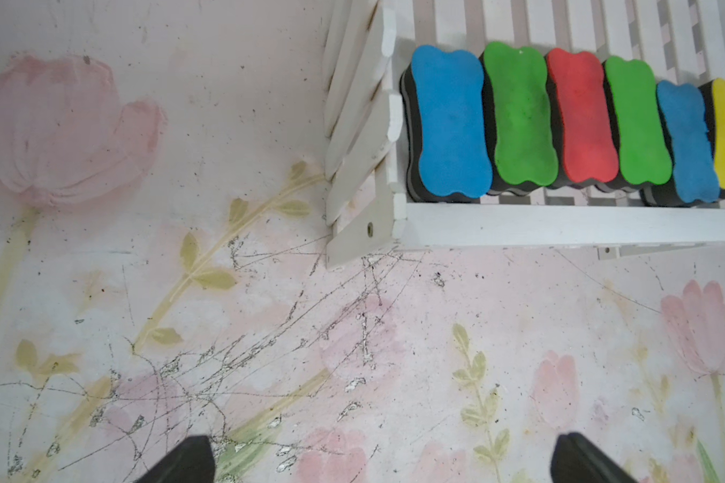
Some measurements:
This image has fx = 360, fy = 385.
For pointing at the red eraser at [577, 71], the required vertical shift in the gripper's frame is up.
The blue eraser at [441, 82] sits 15.2 cm from the gripper's fingertips.
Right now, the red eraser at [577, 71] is 20.6 cm from the gripper tips.
